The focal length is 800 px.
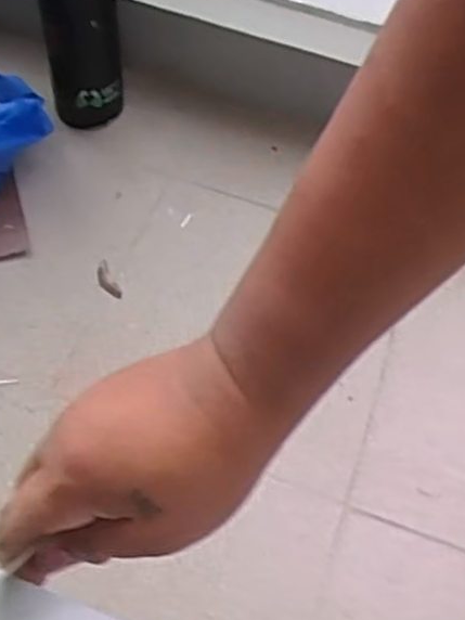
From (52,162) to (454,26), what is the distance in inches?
29.68

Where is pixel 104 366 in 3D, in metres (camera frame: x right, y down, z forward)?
(-0.128, 0.055, 0.825)

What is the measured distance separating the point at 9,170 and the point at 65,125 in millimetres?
100

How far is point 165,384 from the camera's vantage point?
0.338 meters

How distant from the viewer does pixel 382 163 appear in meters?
0.294

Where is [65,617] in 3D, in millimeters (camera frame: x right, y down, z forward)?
(-65, 119, 334)

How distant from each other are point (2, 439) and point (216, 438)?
499 millimetres

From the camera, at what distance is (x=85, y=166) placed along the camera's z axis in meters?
0.955

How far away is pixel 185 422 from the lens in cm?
32.5

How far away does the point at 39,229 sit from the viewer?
906 mm

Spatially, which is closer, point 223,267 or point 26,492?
point 26,492

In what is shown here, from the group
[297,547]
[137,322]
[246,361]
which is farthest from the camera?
[137,322]

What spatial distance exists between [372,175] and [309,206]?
0.030 meters

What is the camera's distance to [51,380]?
813mm

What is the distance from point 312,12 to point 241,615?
66.8cm

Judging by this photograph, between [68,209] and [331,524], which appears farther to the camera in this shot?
[68,209]

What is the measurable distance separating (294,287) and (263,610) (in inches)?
18.69

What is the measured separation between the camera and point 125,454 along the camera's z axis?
322 mm

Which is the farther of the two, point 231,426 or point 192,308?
point 192,308

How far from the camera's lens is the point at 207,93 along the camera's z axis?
99.6cm

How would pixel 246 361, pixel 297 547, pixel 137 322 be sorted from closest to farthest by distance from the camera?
pixel 246 361, pixel 297 547, pixel 137 322

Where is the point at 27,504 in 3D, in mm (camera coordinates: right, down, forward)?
(-81, 76, 331)

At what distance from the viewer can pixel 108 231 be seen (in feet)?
2.988
